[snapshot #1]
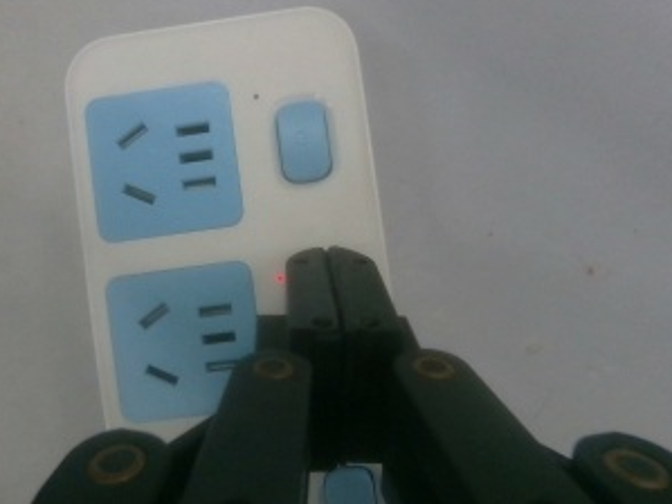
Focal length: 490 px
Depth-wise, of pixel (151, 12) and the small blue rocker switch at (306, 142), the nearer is the small blue rocker switch at (306, 142).
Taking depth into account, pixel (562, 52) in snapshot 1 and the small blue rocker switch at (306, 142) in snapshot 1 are 9 centimetres apart.
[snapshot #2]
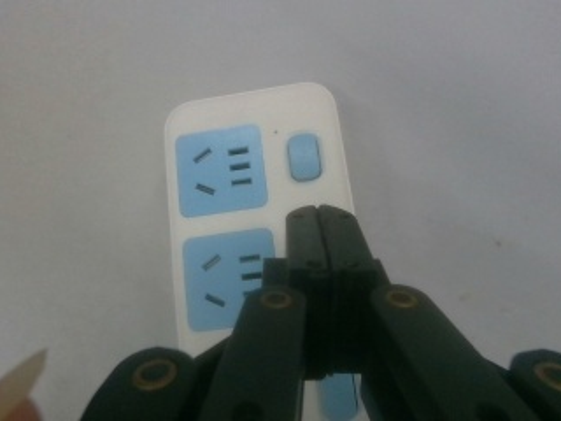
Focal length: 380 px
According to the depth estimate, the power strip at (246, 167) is 15 centimetres from the camera.
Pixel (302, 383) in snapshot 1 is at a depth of 7 centimetres.
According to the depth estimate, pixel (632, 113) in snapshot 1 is 15 centimetres from the camera.
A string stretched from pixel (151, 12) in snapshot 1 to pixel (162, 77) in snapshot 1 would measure 4 centimetres.
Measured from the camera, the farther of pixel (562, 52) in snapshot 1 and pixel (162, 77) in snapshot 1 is pixel (562, 52) in snapshot 1.
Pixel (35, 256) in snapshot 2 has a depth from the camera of 18 centimetres.
